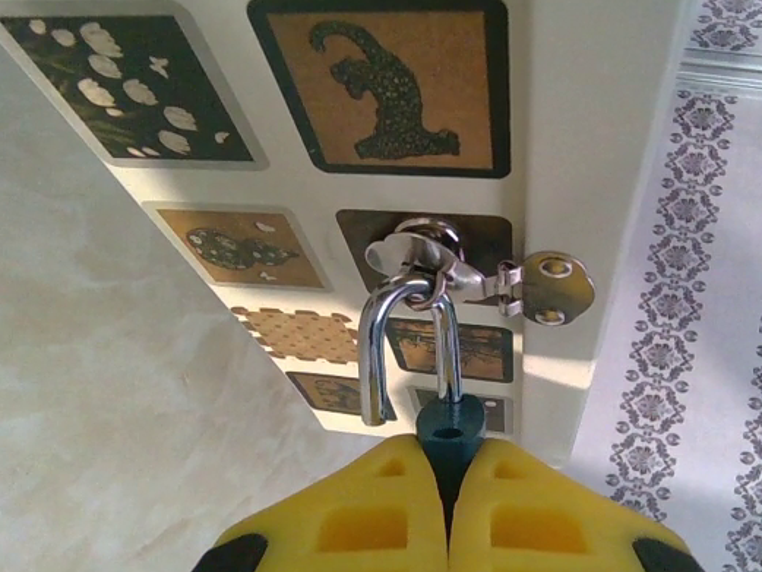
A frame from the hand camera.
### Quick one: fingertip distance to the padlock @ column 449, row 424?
Close to 0.4 inches.

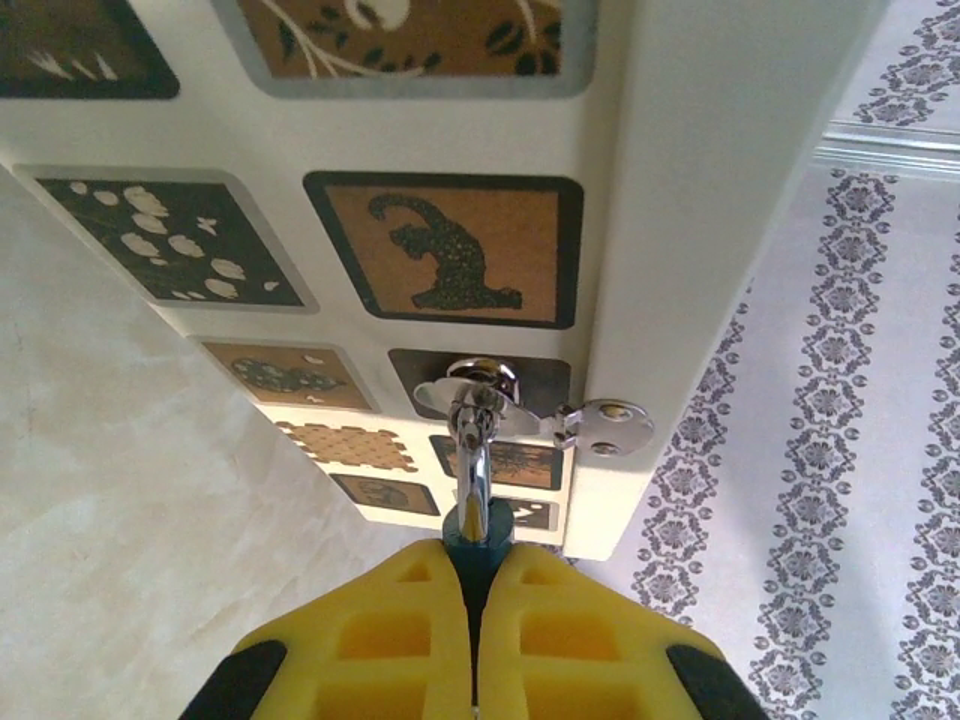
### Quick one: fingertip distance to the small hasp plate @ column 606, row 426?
Close to 1.3 inches.

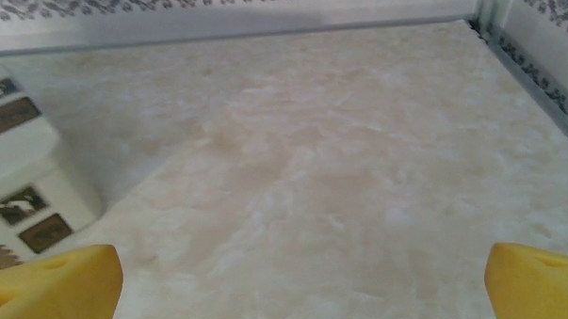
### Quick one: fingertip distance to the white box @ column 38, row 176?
Close to 9.7 inches.

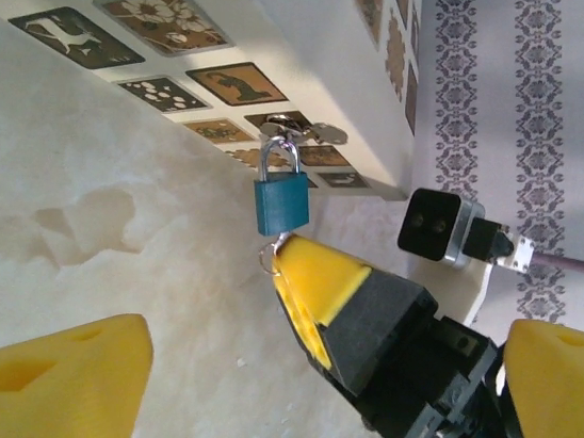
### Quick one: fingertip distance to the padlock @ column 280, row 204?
Close to 3.6 inches.

